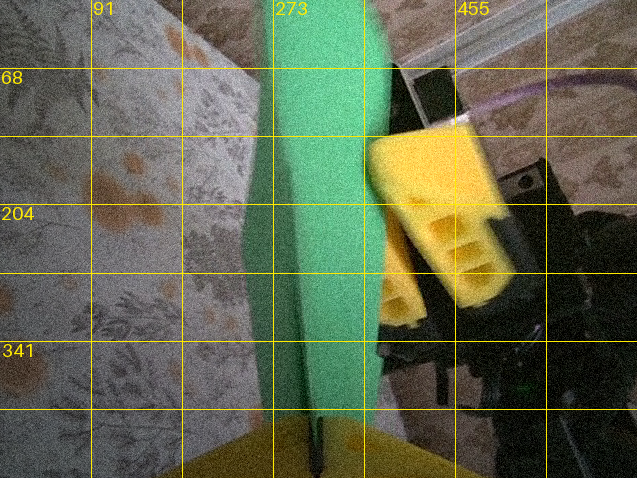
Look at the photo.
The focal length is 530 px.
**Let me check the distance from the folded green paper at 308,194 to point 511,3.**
30.3 in

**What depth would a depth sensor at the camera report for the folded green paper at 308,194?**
4.8 in

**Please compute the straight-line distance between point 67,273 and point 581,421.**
11.7 in

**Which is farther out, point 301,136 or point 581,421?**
Point 581,421

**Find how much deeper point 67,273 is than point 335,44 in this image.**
7.3 in

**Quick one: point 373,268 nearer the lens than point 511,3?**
Yes

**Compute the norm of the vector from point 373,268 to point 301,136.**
1.6 in

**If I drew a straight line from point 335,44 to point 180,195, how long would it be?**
13.8 in

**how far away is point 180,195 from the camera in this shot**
18.2 in

